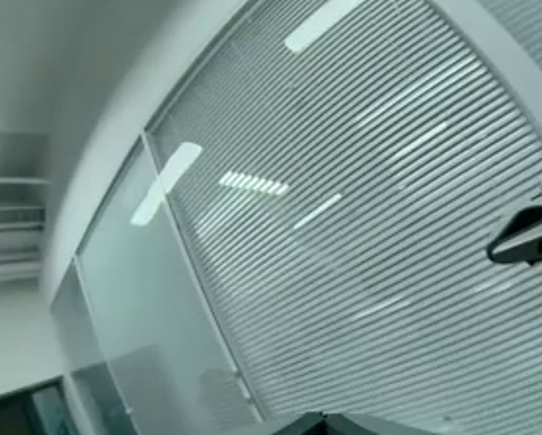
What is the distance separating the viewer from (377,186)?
784mm

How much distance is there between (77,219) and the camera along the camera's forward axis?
2.108 meters

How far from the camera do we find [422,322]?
67.8cm

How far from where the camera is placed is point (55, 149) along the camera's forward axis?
2539 millimetres

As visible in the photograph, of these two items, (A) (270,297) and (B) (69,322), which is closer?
(A) (270,297)

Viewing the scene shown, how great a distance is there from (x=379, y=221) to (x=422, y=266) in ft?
0.557

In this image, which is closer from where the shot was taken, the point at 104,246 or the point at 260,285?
the point at 260,285

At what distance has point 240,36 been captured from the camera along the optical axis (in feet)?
3.717

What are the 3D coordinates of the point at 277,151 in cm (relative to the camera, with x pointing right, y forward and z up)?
(2.1, 99.6, 22.3)

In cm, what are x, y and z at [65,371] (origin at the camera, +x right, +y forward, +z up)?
(-231.5, 266.6, -157.1)

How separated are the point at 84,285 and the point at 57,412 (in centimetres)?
193.8

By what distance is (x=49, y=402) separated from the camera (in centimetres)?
251.5

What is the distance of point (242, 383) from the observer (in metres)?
1.027

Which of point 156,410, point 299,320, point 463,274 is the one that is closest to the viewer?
point 463,274

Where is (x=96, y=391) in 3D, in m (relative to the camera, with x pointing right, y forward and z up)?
(-1.534, 2.083, -1.396)

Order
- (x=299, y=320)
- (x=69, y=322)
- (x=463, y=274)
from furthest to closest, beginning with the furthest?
(x=69, y=322) > (x=299, y=320) > (x=463, y=274)

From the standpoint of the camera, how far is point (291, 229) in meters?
0.949

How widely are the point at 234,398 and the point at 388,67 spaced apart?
1.308m

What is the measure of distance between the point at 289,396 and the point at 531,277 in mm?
851

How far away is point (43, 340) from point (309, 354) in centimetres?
346.3

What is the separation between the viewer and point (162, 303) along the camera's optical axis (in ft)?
4.521

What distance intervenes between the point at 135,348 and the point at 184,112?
1.309m

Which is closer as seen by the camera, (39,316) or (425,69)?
(425,69)
